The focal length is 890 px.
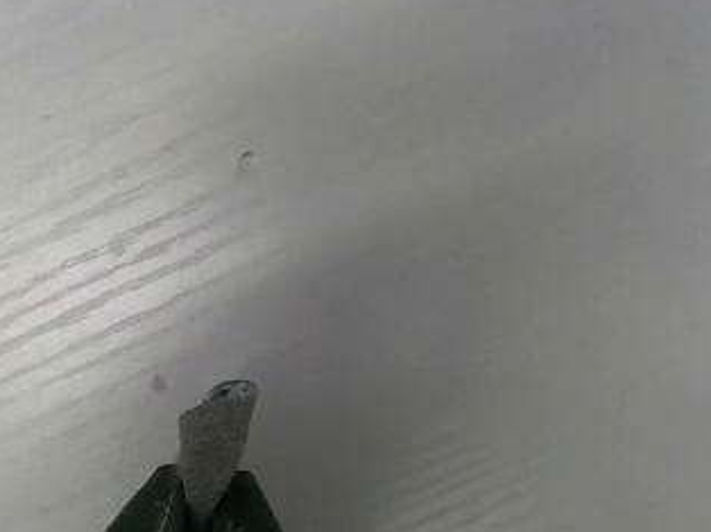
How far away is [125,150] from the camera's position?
0.132 metres

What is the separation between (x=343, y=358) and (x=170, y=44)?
53 millimetres

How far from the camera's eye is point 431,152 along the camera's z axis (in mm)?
136

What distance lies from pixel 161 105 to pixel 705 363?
91 millimetres

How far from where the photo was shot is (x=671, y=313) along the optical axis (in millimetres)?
140

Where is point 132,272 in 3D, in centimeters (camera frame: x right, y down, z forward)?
(-3.4, 0.1, 13.4)

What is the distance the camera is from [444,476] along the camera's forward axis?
0.139 m

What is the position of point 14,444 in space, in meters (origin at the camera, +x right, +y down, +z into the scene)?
(-0.055, 0.028, 0.134)

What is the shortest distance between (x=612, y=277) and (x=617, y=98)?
0.026 meters

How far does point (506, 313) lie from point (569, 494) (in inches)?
1.21

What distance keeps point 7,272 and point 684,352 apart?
104 millimetres

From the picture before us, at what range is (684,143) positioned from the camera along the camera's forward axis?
138 millimetres

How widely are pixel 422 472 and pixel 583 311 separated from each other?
3.4cm

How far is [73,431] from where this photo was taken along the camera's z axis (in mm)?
135

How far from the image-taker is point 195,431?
0.132 m

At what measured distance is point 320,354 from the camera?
0.137 meters

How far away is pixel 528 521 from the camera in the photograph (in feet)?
0.462

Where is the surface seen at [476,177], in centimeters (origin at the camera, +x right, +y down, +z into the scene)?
(1.7, -1.3, 13.6)
